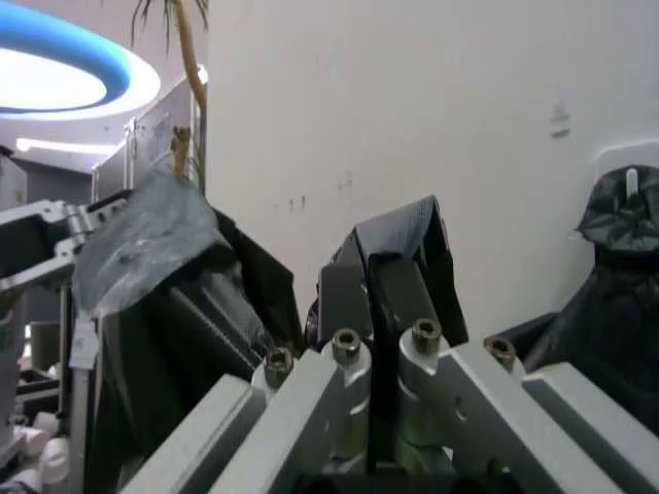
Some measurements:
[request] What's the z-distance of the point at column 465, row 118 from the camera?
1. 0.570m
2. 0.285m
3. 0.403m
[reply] 3
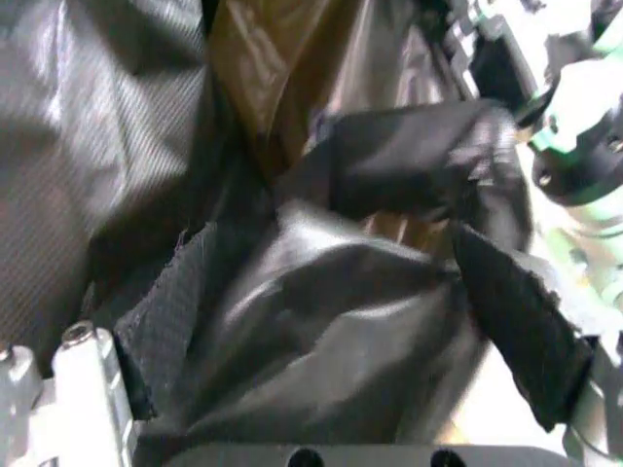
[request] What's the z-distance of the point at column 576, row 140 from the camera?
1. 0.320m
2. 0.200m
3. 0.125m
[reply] 2
